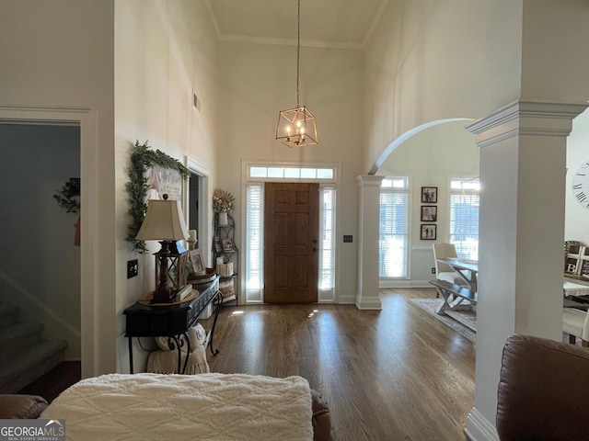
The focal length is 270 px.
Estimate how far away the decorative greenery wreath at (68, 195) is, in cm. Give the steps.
Endpoints: (70, 177), (70, 213)
Actual size ≈ 35.0 cm
Size in pixels = 213 - 177 = 36 px
Distance from the camera = focal length × actual size / size in pixels = 270 × 35.0 / 36 = 262.5 cm
